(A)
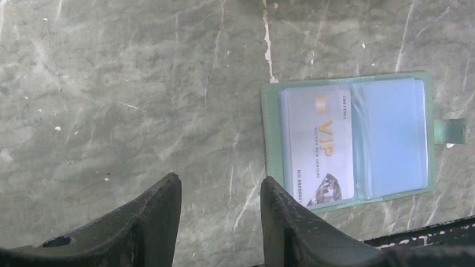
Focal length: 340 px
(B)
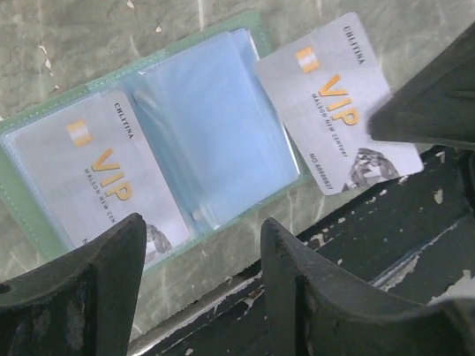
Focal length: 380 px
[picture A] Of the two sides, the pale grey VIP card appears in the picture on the right.
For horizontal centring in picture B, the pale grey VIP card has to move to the left.
